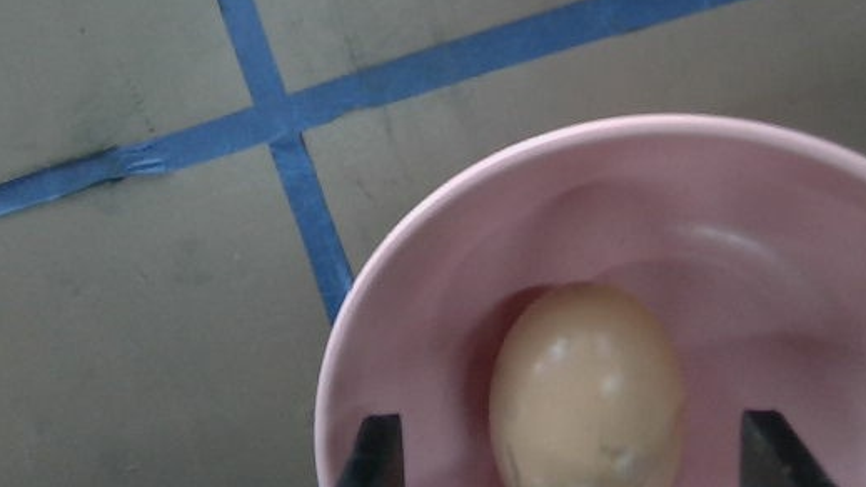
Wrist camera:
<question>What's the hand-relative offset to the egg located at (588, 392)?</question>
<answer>0.4 centimeters right, then 1.2 centimeters up, then 0.1 centimeters back.</answer>
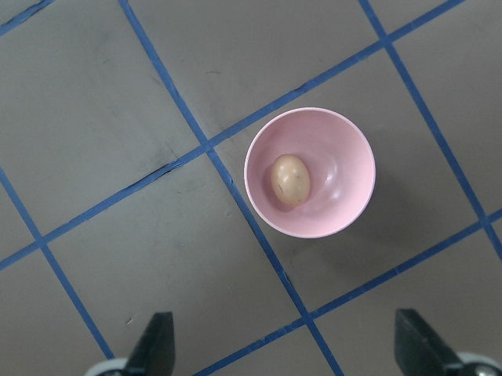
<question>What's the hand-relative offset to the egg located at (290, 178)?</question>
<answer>2.8 centimeters right, then 4.5 centimeters up, then 23.6 centimeters forward.</answer>
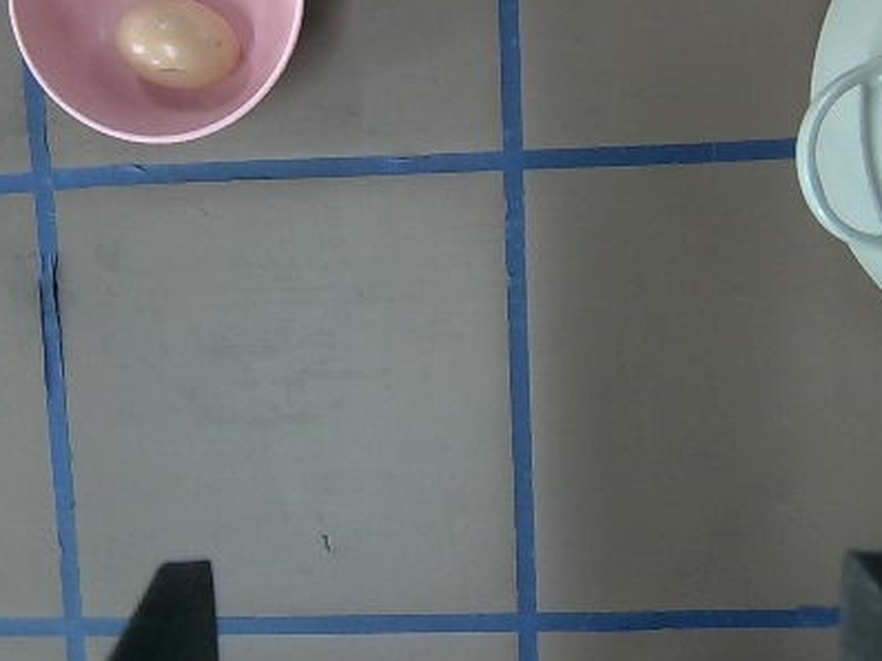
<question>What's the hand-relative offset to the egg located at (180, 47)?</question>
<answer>13.3 centimeters left, then 10.0 centimeters up, then 32.6 centimeters forward.</answer>
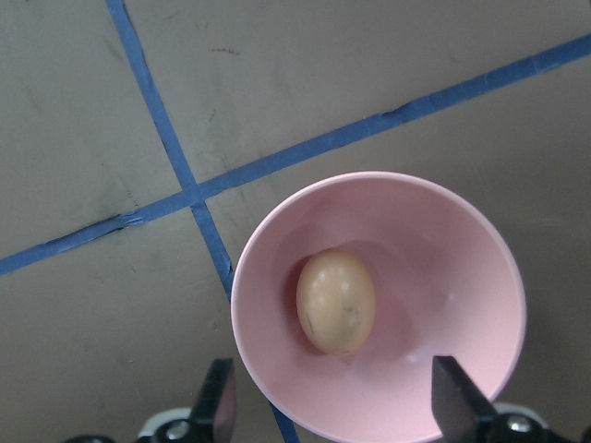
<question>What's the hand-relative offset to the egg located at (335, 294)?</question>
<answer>0.7 centimeters right, then 1.4 centimeters up, then 6.1 centimeters forward.</answer>
